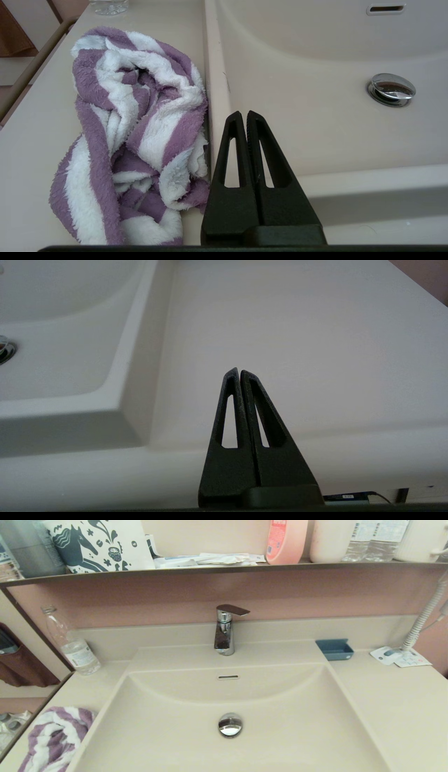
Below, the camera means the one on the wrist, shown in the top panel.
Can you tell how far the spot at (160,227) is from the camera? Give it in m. 0.155 m
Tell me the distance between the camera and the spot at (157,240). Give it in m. 0.145 m
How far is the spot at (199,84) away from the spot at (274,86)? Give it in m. 0.153 m
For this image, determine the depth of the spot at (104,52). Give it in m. 0.238 m
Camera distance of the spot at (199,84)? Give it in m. 0.242 m
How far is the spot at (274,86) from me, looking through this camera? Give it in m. 0.353 m
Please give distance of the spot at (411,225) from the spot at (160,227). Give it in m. 0.205 m
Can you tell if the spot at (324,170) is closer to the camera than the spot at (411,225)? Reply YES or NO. NO
